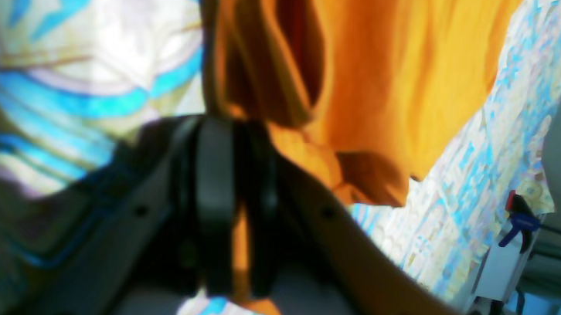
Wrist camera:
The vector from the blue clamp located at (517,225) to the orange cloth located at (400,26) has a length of 0.725 m.
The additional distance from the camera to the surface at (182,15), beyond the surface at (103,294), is 0.038 m.
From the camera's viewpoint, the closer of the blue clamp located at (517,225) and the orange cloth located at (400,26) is the orange cloth.
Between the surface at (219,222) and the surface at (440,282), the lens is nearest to the surface at (219,222).
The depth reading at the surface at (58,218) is 0.090 m.
